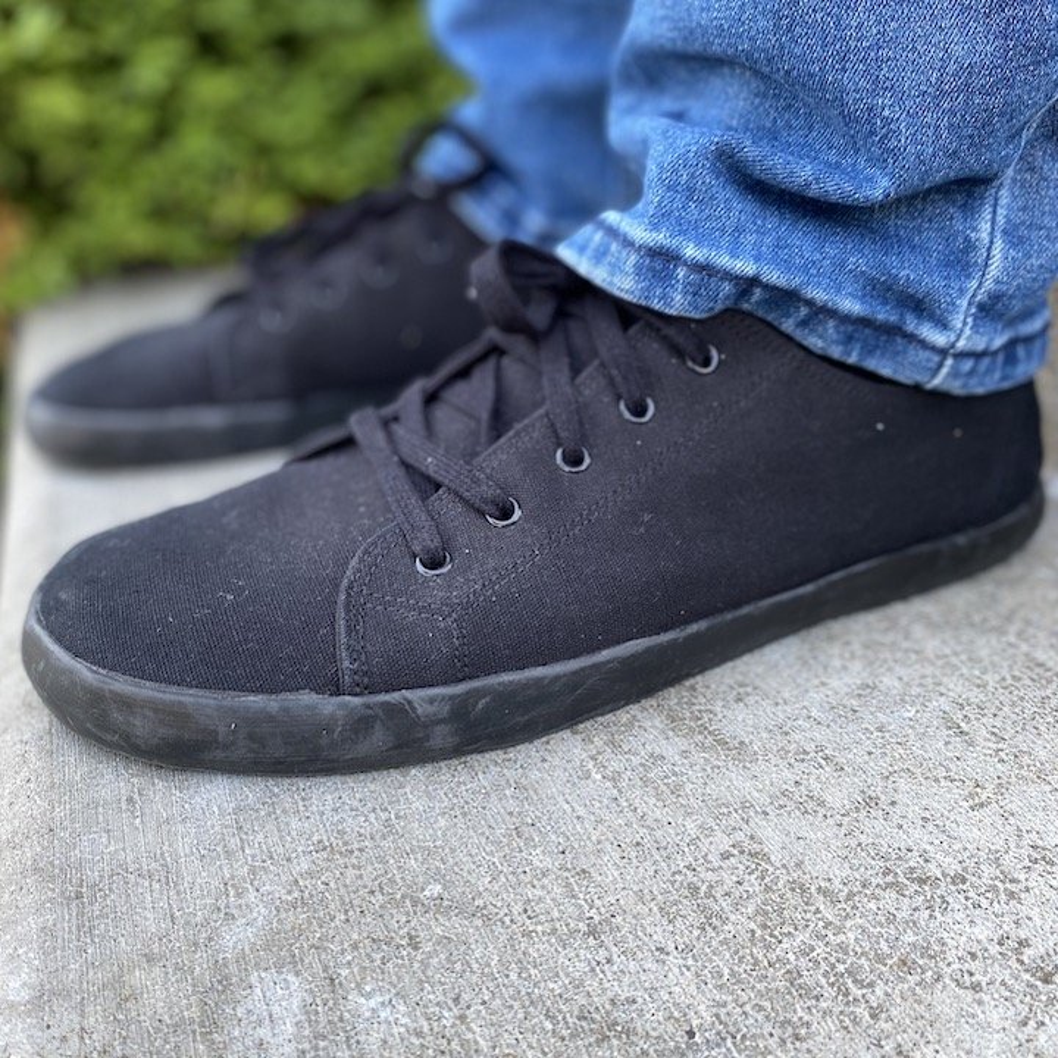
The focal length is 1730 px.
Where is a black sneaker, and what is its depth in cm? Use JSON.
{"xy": [531, 541], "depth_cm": 46.3}
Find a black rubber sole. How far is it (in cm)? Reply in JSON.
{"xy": [470, 703], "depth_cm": 45.5}
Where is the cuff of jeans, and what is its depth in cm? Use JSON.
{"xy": [803, 316], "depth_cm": 47.3}
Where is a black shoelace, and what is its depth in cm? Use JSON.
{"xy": [513, 328], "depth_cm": 49.5}
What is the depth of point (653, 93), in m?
0.510
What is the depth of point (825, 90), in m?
0.447
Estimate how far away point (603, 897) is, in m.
0.421
